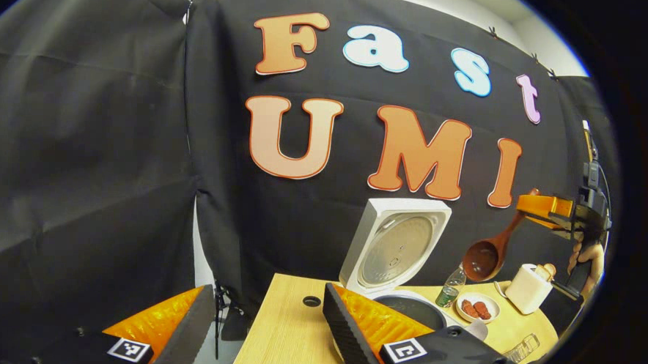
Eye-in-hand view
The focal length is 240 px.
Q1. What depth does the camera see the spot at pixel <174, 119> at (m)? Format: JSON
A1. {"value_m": 0.674}

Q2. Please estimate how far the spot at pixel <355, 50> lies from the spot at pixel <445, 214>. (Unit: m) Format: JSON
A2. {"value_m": 0.664}

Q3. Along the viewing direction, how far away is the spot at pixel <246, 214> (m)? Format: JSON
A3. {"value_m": 0.908}

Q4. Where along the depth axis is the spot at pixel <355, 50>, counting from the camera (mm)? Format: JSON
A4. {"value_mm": 712}

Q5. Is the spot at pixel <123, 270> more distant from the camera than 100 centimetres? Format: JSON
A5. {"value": false}

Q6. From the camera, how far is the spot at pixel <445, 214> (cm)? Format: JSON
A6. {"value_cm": 46.9}

